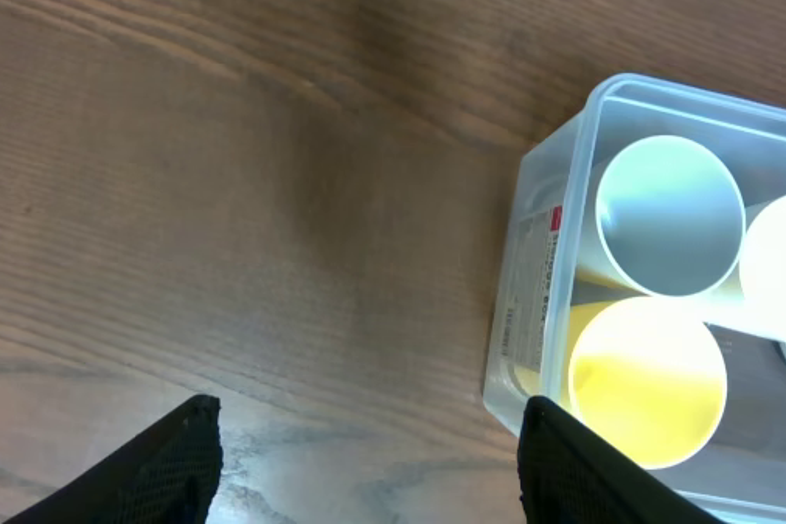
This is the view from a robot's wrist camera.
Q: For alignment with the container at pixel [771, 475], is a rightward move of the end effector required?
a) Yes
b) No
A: a
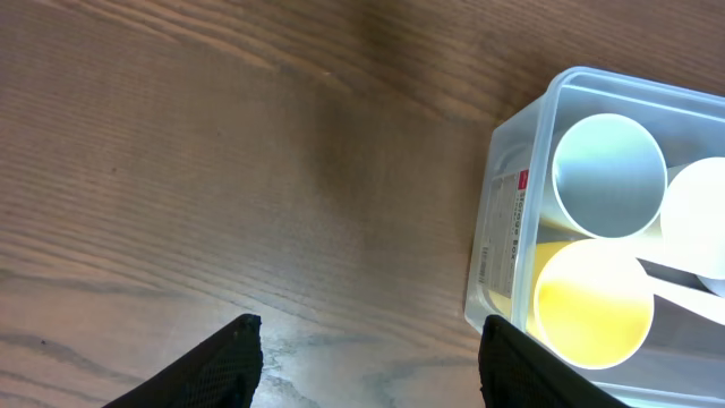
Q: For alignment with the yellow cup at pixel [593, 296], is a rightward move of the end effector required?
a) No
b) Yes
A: b
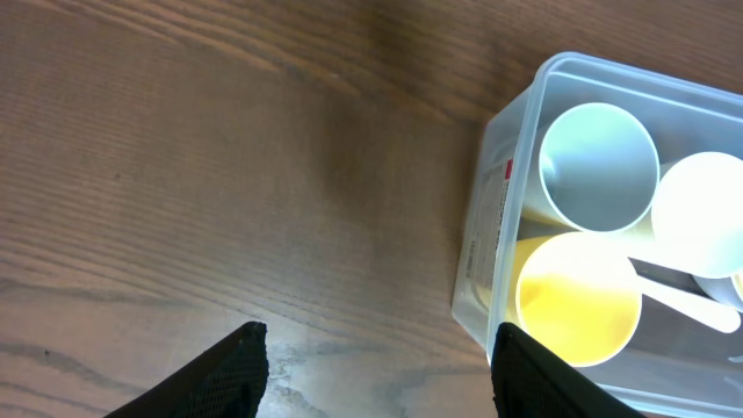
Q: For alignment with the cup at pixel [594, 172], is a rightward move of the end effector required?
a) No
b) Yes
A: b
